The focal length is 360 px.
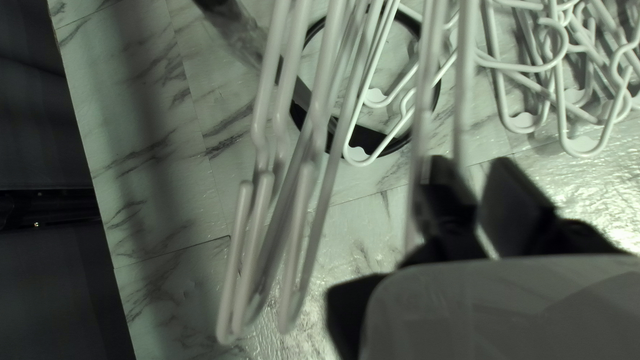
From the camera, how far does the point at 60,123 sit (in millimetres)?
557

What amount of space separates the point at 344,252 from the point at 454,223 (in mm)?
273

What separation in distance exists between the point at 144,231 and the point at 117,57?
21.3cm

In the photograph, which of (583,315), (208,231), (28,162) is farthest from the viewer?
(28,162)

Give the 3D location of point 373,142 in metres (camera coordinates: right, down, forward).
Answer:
(0.055, -0.049, 0.373)

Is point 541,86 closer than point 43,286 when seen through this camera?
Yes

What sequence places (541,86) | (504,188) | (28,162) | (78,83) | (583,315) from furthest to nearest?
1. (28,162)
2. (78,83)
3. (541,86)
4. (504,188)
5. (583,315)

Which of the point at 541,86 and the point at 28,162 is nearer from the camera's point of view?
the point at 541,86

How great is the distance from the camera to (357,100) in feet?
1.243

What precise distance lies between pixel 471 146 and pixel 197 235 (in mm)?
311

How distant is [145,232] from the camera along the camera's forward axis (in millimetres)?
432

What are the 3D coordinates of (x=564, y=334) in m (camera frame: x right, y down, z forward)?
(0.045, 0.027, 0.068)

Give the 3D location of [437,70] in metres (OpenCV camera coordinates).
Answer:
(0.116, -0.117, 0.360)

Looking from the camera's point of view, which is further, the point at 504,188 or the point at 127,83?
the point at 127,83

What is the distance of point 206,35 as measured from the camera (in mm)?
420

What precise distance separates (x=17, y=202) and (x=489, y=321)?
567 mm

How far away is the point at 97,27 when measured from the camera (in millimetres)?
450

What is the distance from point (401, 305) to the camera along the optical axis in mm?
76

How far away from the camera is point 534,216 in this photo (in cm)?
12.2

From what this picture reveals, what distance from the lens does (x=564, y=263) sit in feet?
0.273

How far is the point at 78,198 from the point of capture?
1.801 feet

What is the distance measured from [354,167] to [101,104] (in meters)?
0.321

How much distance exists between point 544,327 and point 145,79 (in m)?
0.470
